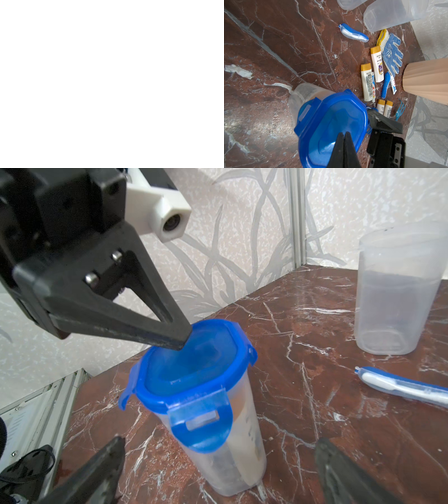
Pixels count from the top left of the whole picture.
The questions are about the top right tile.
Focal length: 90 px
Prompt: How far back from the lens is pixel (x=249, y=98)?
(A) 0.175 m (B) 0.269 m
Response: A

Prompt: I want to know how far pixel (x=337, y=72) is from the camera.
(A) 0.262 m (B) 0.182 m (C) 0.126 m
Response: A

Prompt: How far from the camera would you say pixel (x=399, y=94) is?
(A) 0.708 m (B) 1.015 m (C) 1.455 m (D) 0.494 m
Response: D

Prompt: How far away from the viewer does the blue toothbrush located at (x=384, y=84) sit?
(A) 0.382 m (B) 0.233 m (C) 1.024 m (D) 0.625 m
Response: A

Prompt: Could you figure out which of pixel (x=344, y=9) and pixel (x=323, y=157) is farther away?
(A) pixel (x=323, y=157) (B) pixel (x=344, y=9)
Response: B

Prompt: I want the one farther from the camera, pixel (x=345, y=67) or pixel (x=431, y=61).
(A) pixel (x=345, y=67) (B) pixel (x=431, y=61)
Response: B

